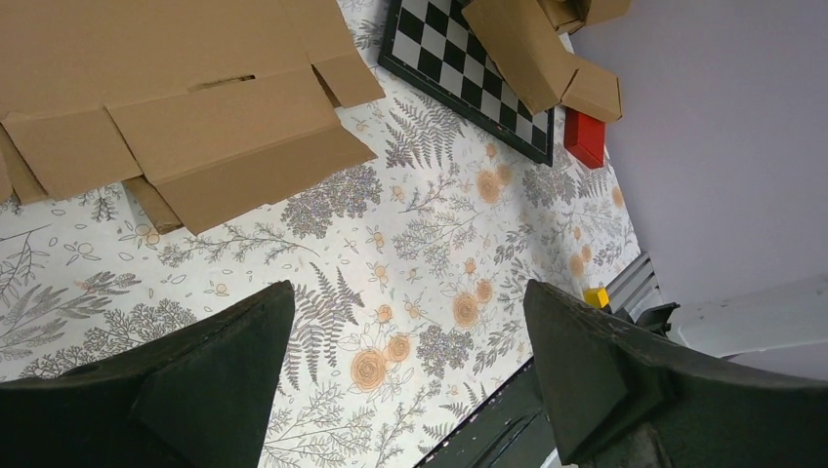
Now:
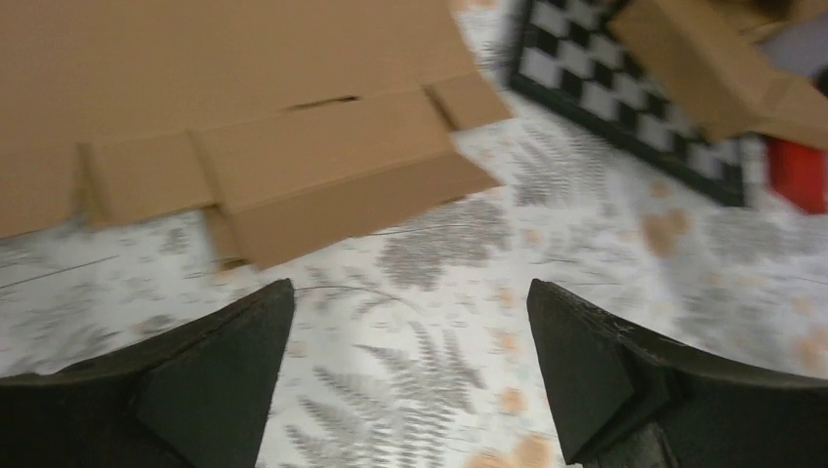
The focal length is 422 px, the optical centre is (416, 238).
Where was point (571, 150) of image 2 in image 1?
[428, 119]
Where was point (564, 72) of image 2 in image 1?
[427, 53]
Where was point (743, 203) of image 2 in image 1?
[548, 160]
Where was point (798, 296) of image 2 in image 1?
[576, 227]
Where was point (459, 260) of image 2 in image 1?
[344, 213]
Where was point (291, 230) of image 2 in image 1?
[214, 199]
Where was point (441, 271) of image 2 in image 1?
[331, 222]
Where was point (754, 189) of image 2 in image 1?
[556, 149]
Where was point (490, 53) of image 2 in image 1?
[365, 31]
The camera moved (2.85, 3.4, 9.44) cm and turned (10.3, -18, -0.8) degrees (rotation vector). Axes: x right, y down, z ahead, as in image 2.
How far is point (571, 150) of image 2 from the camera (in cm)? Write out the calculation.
Same point in image 1: (428, 119)
Lens distortion: small
With the camera's turn undone = (428, 119) rotated by (-10.3, 18, 0.8) degrees = (565, 195)
Shift in y = 195 − 150 = 45 px
Pixels from centre = 195 − 238 = -43 px
Depth = (focal length × move down − pixels from centre × move ahead) ÷ shift = (422 × 3.4 − (-43) × 9.44) ÷ 45 = (1434.8 − (-405.92)) ÷ 45 = 1840.72 ÷ 45 = 40.9 cm
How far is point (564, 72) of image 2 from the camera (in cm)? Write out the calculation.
Same point in image 1: (427, 53)
Lens distortion: small
With the camera's turn undone = (427, 53) rotated by (-10.3, 18, 0.8) degrees = (563, 131)
Shift in y = 131 − 72 = 59 px
Pixels from centre = 131 − 238 = -107 px
Depth = (focal length × move down − pixels from centre × move ahead) ÷ shift = (422 × 3.4 − (-107) × 9.44) ÷ 59 = (1434.8 − (-1010.08)) ÷ 59 = 2444.88 ÷ 59 = 41.4 cm
